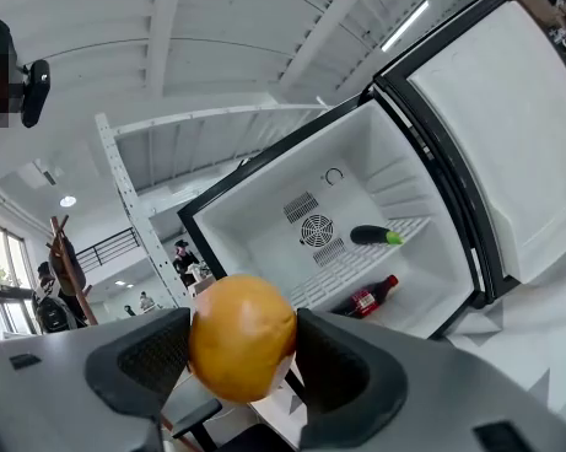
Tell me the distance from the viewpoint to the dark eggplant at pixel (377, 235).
About 14.7 in.
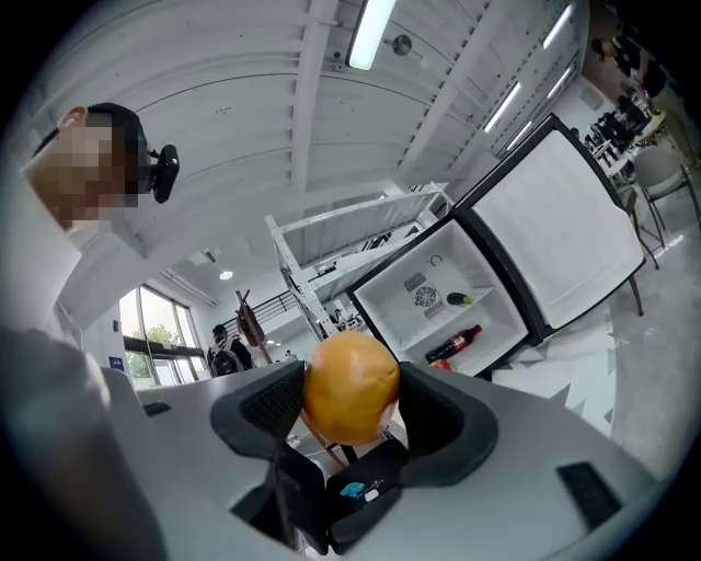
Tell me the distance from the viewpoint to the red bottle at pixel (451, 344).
About 21.1 in.
